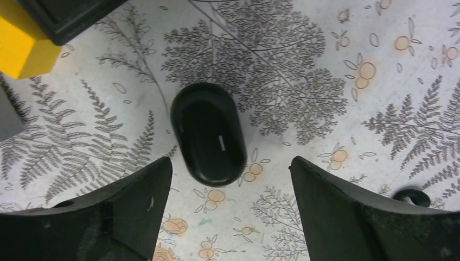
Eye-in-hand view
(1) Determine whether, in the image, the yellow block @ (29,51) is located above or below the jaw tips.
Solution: The yellow block @ (29,51) appears above the jaw tips in the image.
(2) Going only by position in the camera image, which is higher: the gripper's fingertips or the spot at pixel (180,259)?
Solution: The gripper's fingertips are higher in the camera image.
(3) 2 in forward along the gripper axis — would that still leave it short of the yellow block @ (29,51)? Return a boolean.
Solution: false
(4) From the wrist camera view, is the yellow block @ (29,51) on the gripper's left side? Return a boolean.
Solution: true
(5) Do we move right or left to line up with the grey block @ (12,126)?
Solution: Easy: left.
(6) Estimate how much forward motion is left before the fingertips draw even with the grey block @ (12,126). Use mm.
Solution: 10 mm along the approach axis.
